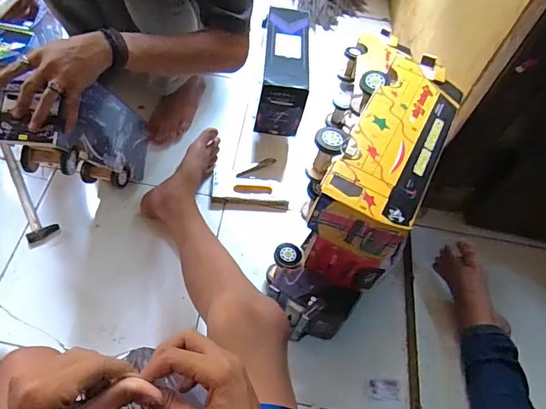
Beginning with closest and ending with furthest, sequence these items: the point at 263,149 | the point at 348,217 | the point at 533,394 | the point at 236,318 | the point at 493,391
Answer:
the point at 236,318
the point at 348,217
the point at 493,391
the point at 533,394
the point at 263,149

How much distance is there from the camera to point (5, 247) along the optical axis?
836 mm

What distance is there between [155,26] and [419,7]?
2.491ft

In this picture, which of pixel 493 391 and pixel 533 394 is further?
pixel 533 394

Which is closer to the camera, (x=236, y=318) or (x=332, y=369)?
(x=236, y=318)

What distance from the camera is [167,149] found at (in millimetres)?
1012

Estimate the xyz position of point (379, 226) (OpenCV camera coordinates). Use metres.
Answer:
(0.141, 0.031, 0.620)

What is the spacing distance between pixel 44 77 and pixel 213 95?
1.859 feet

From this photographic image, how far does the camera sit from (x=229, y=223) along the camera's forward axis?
0.952 m

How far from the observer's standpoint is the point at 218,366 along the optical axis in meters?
0.363

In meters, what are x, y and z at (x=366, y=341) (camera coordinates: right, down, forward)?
(0.168, 0.253, 0.836)

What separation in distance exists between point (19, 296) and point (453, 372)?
0.805 m

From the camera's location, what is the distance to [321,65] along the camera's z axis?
130.4 cm

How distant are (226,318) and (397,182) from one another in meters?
0.314

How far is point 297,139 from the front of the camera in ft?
3.780

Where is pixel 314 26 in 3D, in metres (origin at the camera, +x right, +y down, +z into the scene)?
(0.122, -0.548, 1.389)

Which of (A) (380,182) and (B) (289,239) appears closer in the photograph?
(A) (380,182)

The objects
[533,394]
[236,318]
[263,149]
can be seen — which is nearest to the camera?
[236,318]

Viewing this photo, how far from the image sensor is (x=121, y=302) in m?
0.834

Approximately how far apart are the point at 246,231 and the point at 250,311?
1.325 ft

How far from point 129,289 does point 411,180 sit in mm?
557

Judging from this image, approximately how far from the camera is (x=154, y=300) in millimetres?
843

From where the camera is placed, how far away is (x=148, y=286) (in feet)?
2.813
